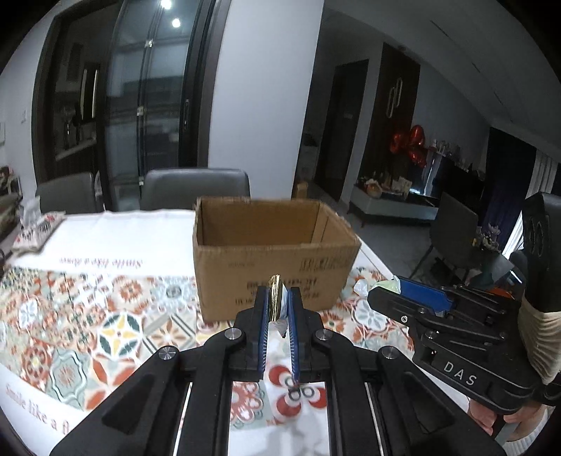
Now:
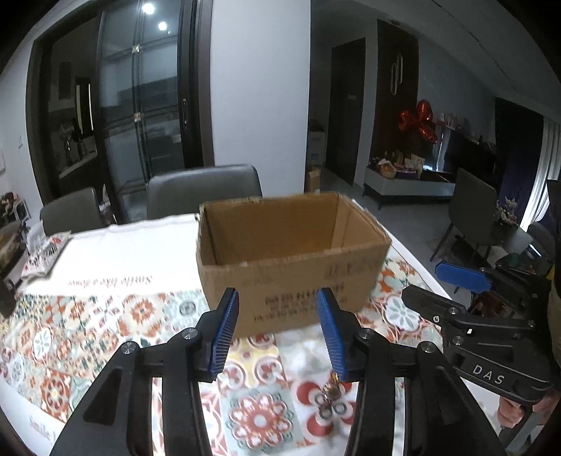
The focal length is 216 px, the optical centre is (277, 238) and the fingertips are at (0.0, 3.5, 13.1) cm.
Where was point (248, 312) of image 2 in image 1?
[231, 295]
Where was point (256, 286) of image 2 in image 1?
[240, 269]
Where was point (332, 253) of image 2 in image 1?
[307, 247]
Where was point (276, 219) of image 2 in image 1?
[262, 218]
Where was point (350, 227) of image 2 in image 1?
[328, 231]
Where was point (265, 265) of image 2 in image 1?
[251, 250]
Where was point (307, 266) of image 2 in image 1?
[285, 256]
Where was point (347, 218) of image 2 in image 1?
[325, 223]
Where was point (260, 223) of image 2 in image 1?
[248, 221]
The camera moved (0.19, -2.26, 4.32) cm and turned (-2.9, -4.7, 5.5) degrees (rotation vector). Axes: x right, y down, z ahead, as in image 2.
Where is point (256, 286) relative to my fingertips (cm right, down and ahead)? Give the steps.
Match in image 1: (240, 269)
Lens distortion: small
With the camera's turn undone = (240, 269) rotated by (2.9, 4.7, -5.5) degrees = (261, 260)
Shift in y = 260 − 286 = -26 px
Pixels from centre = 260 − 238 = 22 px
Depth = (focal length × move down − pixels from centre × move ahead) / shift = (216 × (-2.26) − 22 × 4.32) / (-26) = (-488.16 − 95.04) / (-26) = -583.2 / (-26) = 22.4 cm
Right of the camera ≈ -2.3 cm
Down from the camera ≈ 5.1 cm
From the fingertips = (right, down, depth) − fingertips = (-2.3, 5.1, 22.4) − (0.0, 3.5, 13.1) = (-2.3, 1.6, 9.3) cm
Would the fingertips close on that exact spot? no
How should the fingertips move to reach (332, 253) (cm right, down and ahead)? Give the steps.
Match in image 1: (307, 247)
Lens distortion: small
With the camera's turn undone = (307, 247) rotated by (2.9, 4.7, -5.5) degrees = (325, 232)
Shift in y = 232 − 253 = -21 px
Pixels from centre = 232 − 238 = -6 px
Depth = (focal length × move down − pixels from centre × move ahead) / shift = (216 × (-2.26) − (-6) × 4.32) / (-21) = (-488.16 − (-25.92)) / (-21) = -462.24 / (-21) = 22.0 cm
Right of the camera = (x − centre x) × depth / focal length = (332 − 277) × 22.0 / 216 = 5.6 cm
Down from the camera = (y − centre y) × depth / focal length = (253 − 238) × 22.0 / 216 = 1.5 cm
From the fingertips = (right, down, depth) − fingertips = (5.6, 1.5, 22.0) − (0.0, 3.5, 13.1) = (5.6, -2.0, 8.9) cm
Would the fingertips close on that exact spot? no
